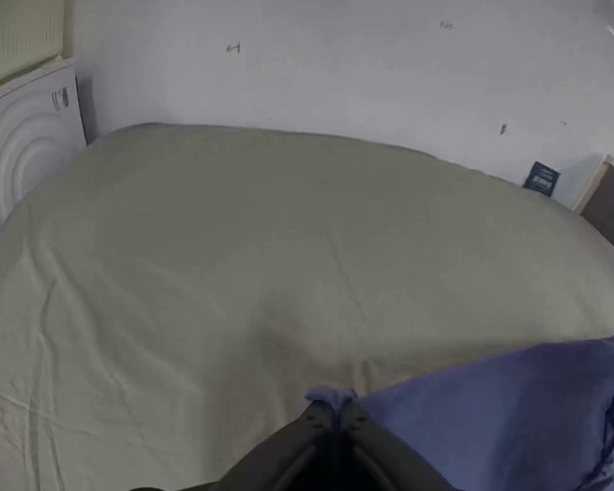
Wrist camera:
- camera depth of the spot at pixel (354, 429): 7.6 centimetres
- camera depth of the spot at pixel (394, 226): 46.2 centimetres
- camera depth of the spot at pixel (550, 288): 38.9 centimetres
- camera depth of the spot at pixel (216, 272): 33.8 centimetres
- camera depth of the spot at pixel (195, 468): 16.7 centimetres
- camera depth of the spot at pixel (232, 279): 33.1 centimetres
